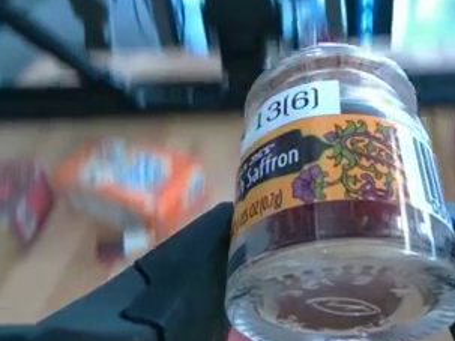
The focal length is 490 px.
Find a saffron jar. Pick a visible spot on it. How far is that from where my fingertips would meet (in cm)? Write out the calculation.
Where the fingertips would meet: at (344, 226), depth ≈ 10.9 cm
Saffron jar: at (349, 284), depth ≈ 7.5 cm
Forward = object depth - fingertip depth = 7.5 - 10.9 = -3.4 cm
Right of the fingertips ≈ -0.3 cm
Down from the fingertips ≈ 0.3 cm
Straight-line distance = √(forward² + right² + down²) = √((-3.4)² + (-0.3)² + 0.3²) = 3.4 cm
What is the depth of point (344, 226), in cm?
7.2
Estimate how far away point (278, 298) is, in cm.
7.7
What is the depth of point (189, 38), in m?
1.70
